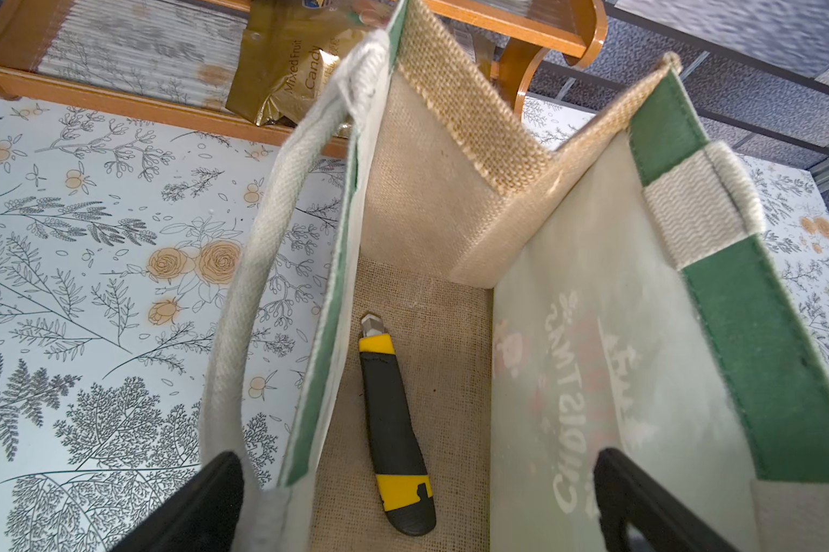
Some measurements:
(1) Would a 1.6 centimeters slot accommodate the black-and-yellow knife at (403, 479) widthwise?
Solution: no
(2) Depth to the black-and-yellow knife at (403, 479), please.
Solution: Close to 271 millimeters.
